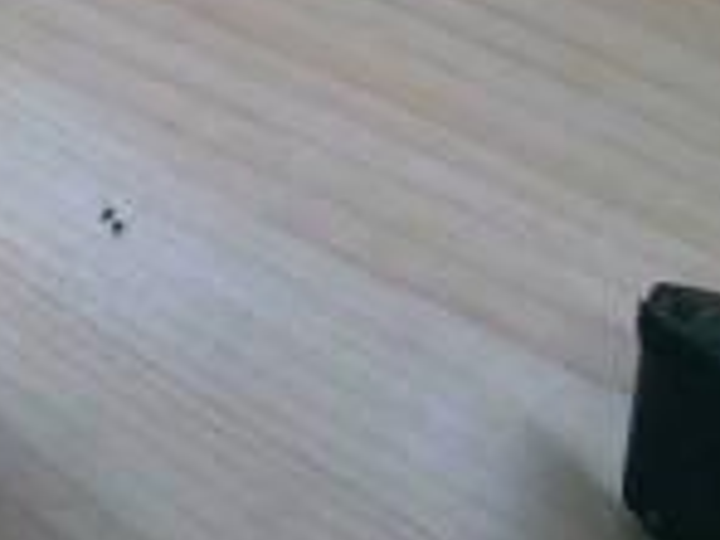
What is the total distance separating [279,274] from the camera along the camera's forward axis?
119 mm

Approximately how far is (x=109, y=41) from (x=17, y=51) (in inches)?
0.47

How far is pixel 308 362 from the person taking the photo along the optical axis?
4.52 inches

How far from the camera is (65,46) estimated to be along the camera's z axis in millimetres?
132

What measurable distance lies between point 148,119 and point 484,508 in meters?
0.06

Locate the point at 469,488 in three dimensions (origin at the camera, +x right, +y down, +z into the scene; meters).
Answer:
(0.011, 0.022, 0.111)

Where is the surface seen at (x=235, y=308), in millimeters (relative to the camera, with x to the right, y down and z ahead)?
(-14, 4, 116)

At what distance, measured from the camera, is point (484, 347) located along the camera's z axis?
0.392 ft

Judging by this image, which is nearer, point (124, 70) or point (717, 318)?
point (717, 318)

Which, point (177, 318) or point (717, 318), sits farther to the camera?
point (177, 318)

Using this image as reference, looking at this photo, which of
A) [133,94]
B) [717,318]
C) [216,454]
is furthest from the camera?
[133,94]

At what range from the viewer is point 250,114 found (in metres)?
0.13

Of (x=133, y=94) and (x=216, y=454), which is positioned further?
(x=133, y=94)

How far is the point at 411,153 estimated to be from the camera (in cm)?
13.1

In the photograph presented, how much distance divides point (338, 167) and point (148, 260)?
1.03 inches

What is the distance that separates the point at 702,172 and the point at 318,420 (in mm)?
59

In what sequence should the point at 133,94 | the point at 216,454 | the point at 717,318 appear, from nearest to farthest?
1. the point at 717,318
2. the point at 216,454
3. the point at 133,94

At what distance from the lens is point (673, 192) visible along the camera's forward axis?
134mm

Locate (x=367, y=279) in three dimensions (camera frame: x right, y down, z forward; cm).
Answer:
(0.0, 0.1, 12.1)

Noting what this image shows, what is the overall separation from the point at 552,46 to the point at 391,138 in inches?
1.08

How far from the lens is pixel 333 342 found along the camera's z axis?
0.382ft

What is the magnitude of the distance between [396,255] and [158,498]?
39 millimetres

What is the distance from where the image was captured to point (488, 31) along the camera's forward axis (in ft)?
0.47
